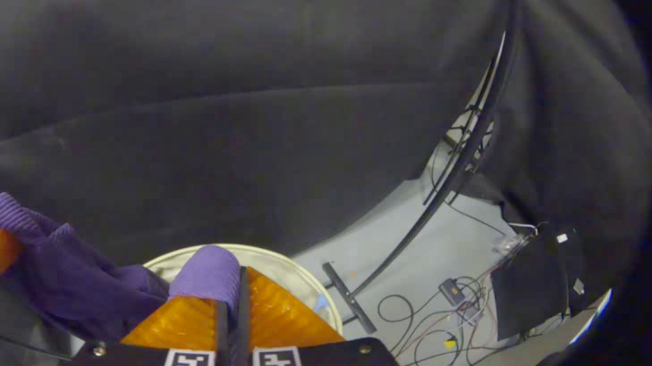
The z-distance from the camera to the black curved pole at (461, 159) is 363 mm.
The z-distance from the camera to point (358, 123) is 651 mm.
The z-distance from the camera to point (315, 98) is 539 mm.
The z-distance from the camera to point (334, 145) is 674 mm.
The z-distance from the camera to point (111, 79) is 315 mm.
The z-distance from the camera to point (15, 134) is 252 mm.
